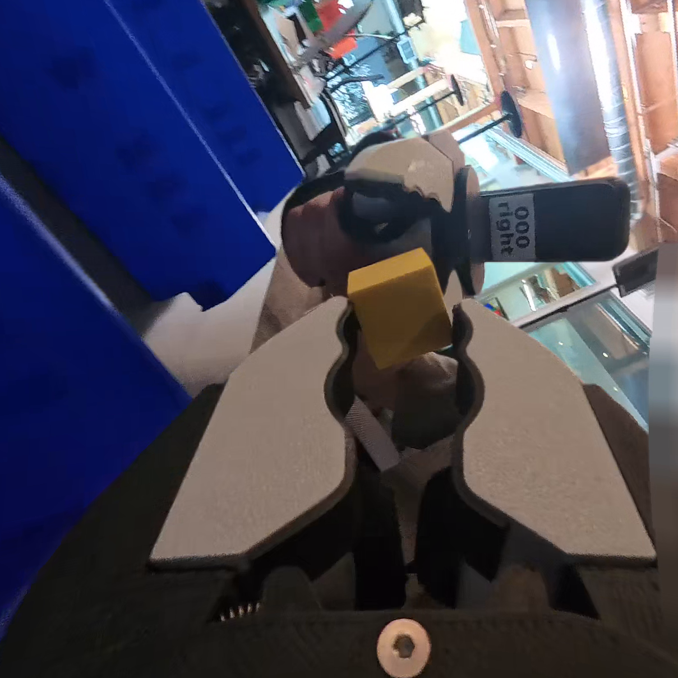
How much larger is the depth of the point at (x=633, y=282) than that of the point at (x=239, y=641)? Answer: Roughly 2456 millimetres.
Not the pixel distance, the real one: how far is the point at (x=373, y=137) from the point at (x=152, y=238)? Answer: Roughly 165 millimetres.
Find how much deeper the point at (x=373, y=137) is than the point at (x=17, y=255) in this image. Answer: Roughly 91 millimetres.
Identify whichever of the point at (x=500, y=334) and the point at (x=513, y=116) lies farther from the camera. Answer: The point at (x=513, y=116).
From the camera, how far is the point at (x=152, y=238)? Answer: Roughly 318 millimetres.
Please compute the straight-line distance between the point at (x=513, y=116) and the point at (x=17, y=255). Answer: Roughly 4257 millimetres.
